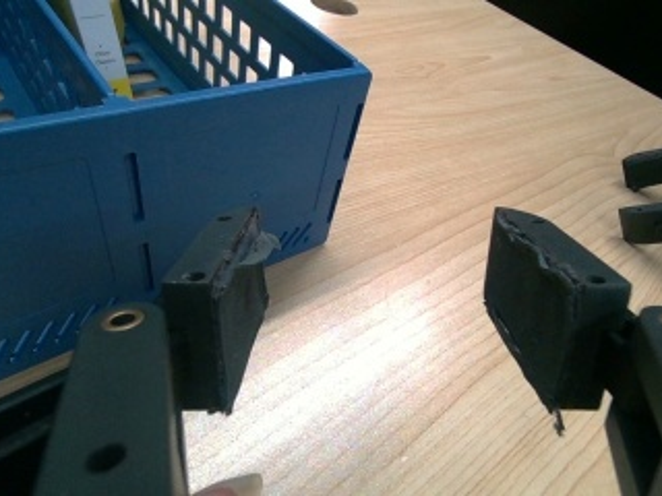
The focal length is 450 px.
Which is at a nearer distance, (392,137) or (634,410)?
(634,410)

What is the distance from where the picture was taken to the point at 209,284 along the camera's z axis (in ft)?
0.251

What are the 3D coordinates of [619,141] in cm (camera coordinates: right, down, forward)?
(24.9, -9.2, 37.6)

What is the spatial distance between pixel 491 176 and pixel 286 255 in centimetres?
16.2

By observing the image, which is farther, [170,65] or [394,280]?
[170,65]

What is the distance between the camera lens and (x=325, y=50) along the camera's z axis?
16.8 centimetres

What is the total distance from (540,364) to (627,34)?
4.044ft

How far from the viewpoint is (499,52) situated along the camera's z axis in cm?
45.9

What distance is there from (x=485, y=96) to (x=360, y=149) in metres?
0.162

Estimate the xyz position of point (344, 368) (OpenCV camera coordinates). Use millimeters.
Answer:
(5, 48, 179)

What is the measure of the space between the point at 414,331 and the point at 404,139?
0.154 metres

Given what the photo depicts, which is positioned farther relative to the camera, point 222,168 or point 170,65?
point 170,65

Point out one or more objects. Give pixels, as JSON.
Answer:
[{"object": "book", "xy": [100, 40]}]

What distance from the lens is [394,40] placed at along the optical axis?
419mm

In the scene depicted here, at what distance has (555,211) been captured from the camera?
0.932 ft

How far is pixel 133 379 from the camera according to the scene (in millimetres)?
62

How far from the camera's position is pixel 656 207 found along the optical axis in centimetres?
25.1

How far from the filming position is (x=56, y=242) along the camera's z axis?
5.06 inches
